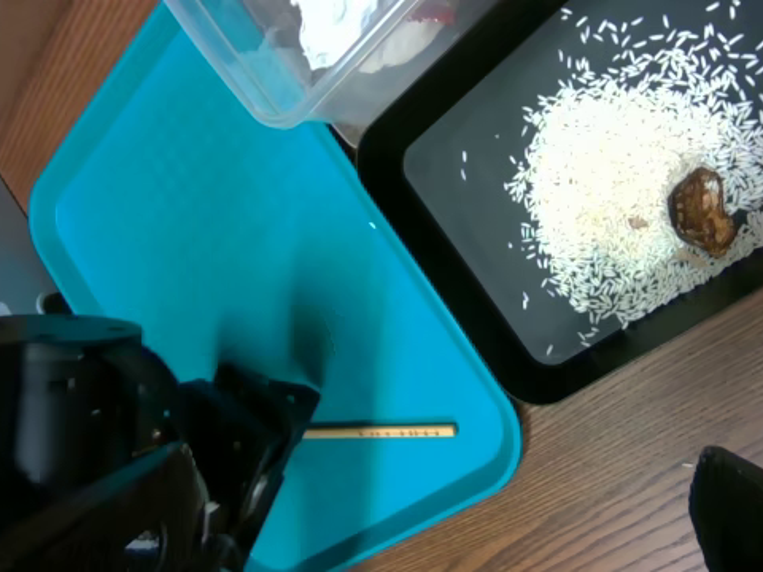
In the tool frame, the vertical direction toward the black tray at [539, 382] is down.
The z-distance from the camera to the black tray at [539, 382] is 12.2 inches.
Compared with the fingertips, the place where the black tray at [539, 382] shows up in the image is higher.
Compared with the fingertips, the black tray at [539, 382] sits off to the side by 2.3 inches to the right.
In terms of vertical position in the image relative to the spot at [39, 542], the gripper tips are further up.
